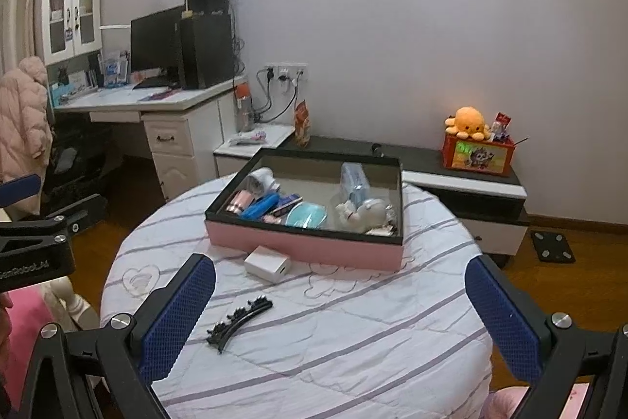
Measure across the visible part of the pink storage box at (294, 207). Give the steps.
Actual size ≈ 29.0 cm
Edges: (214, 201), (402, 215)
Apparent size = √((402 - 214)² + (215 - 201)²) = 189 px
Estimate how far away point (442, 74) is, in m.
1.341
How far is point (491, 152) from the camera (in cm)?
123.5
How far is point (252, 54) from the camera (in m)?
1.513
